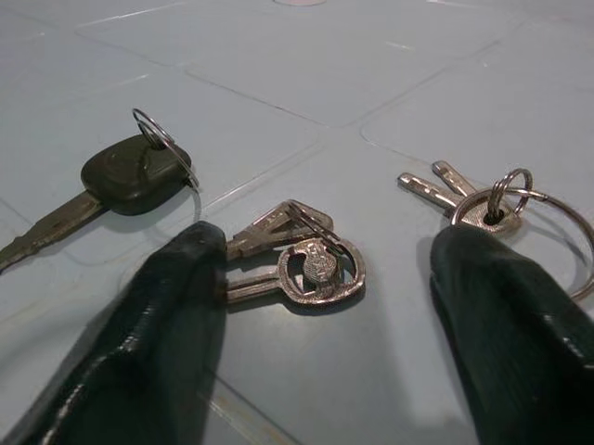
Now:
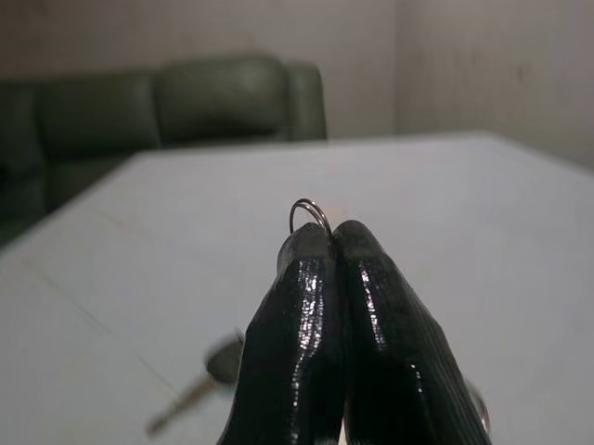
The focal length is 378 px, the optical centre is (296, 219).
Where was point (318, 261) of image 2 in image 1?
on the gripper
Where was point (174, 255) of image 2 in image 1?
[74, 44]
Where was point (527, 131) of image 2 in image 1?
out of view
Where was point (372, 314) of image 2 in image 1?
on the gripper
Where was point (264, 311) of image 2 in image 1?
on the gripper
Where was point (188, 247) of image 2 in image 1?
[97, 35]
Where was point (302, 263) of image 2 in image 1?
on the gripper
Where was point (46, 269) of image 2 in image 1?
out of view
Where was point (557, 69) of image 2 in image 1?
out of view
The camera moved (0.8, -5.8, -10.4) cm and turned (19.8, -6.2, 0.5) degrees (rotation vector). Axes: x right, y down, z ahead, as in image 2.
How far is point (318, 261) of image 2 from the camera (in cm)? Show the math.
Match in image 1: it moves with the camera, so can't triangulate
Depth by eye ≈ 7.3 cm
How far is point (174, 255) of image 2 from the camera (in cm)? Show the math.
Match in image 1: (74, 44)
Lens distortion: small
Corrected for the turn = (74, 44) rotated by (-19.8, 6.2, -0.5) degrees = (141, 192)
Disparity in y = 192 - 255 = -63 px
Pixels from centre = 192 - 219 = -27 px
Depth = (focal length · move down - pixels from centre · move ahead) / disparity = (378 · (-5.8) - (-27) · (-10.4)) / (-63) = (-2192.4 - 280.8) / (-63) = -2473.2 / (-63) = 39.3 cm
